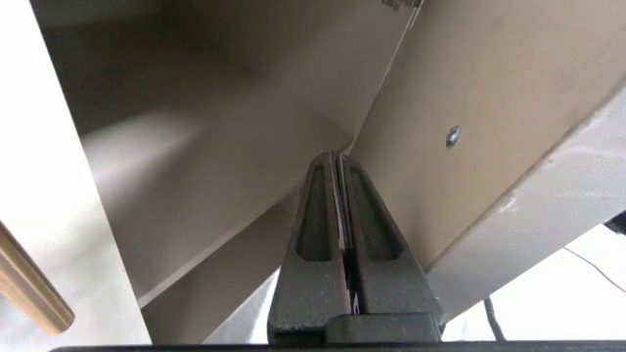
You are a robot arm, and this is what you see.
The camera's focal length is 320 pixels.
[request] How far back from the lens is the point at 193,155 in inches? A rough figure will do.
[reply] Approx. 16 inches
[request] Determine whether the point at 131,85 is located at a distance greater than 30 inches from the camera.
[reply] Nope
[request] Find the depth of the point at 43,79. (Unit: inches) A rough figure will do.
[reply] Approx. 4 inches
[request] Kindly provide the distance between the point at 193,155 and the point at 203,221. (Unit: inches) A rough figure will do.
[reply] Approx. 4 inches
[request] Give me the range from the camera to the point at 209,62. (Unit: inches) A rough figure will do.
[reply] Approx. 22 inches
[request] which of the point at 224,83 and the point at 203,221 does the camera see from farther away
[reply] The point at 224,83
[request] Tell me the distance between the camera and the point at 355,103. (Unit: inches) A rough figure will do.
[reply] Approx. 19 inches
